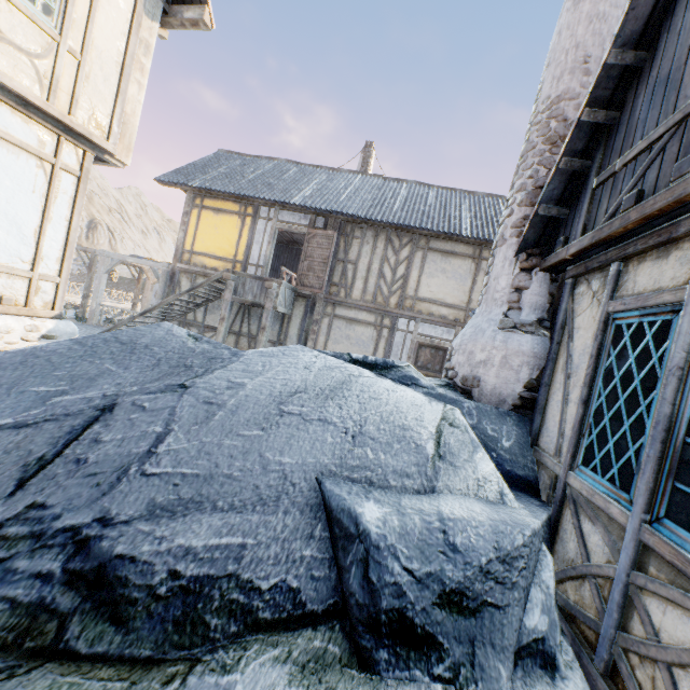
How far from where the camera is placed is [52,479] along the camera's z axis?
200cm

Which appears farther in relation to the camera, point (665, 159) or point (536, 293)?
point (536, 293)

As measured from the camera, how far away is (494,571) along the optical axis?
6.87ft

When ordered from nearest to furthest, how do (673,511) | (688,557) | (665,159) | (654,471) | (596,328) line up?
(688,557), (673,511), (654,471), (665,159), (596,328)

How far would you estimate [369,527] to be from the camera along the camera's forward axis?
192cm

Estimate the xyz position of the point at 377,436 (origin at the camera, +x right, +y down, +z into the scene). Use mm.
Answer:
(258, 716, 2711)

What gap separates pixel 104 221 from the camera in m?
73.9

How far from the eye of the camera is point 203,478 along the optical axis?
215cm

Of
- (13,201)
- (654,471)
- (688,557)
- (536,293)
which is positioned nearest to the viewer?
(688,557)

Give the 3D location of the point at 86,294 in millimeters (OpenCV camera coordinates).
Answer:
(-10466, -2032, 13984)

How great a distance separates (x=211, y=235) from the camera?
13.0 m

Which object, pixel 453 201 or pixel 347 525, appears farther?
pixel 453 201

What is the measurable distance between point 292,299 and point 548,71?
9.17 m

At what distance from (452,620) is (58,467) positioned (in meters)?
2.44

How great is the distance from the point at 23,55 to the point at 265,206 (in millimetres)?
8314

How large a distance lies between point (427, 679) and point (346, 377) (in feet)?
6.51

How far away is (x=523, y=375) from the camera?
12.6 feet

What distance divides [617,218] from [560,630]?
3.04m

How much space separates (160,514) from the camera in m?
1.94

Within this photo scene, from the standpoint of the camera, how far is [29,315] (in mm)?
5496

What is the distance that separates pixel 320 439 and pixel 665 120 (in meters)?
3.30

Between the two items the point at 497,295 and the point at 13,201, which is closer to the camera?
the point at 497,295

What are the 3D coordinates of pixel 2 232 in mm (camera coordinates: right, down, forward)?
(-4930, -1623, 4969)
